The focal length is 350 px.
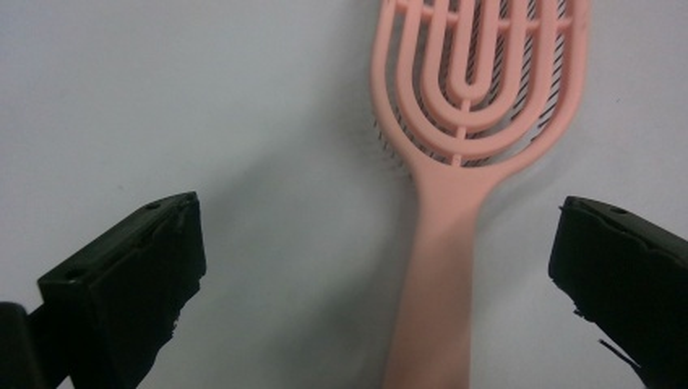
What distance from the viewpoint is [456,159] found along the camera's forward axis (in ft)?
0.41

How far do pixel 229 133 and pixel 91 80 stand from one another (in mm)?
82

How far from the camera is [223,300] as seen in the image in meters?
0.15

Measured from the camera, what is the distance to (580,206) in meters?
0.08

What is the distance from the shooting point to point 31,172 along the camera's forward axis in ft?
0.55

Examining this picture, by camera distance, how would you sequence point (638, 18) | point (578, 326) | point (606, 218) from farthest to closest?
point (638, 18) > point (578, 326) > point (606, 218)

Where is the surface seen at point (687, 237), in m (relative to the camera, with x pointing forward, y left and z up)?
(0.139, -0.136, -0.017)

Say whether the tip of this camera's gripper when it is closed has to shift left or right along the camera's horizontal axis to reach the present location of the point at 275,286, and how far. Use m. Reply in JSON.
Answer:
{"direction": "left", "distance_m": 0.038}

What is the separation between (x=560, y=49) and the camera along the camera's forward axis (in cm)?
12.9

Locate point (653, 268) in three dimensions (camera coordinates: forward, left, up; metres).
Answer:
(0.065, -0.057, -0.014)

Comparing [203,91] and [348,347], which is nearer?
[348,347]

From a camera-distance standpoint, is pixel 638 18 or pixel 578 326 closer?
pixel 578 326

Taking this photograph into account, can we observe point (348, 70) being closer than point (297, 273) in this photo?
No

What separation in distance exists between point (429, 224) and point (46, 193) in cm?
17.6

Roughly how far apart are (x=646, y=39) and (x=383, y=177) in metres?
0.14

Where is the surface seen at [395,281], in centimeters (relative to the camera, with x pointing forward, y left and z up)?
(14.4, -2.1, -3.5)

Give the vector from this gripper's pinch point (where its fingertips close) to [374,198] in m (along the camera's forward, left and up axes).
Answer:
(0.039, -0.003, 0.006)

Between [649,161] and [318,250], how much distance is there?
0.475 ft

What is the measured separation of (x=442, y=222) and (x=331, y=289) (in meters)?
0.05

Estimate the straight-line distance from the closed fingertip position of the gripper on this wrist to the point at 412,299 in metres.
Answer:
0.03

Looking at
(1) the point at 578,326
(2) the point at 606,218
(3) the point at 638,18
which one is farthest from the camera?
(3) the point at 638,18

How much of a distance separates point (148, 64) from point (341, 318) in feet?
0.51

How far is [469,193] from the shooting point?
12.4cm

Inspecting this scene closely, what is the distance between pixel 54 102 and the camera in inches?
6.95

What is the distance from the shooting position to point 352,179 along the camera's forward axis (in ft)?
0.51

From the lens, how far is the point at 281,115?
166mm

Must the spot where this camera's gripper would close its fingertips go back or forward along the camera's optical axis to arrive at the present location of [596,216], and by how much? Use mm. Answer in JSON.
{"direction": "back", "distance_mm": 37}
